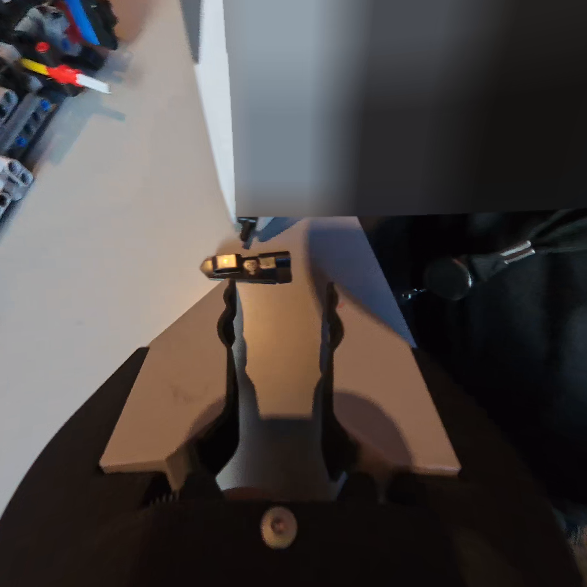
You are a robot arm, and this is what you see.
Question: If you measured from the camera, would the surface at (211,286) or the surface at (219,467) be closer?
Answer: surface at (219,467)

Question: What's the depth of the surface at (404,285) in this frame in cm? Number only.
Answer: 23.8

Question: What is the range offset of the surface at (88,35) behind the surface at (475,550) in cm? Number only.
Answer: 12.4

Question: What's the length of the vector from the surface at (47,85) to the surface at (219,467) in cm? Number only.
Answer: 21.5

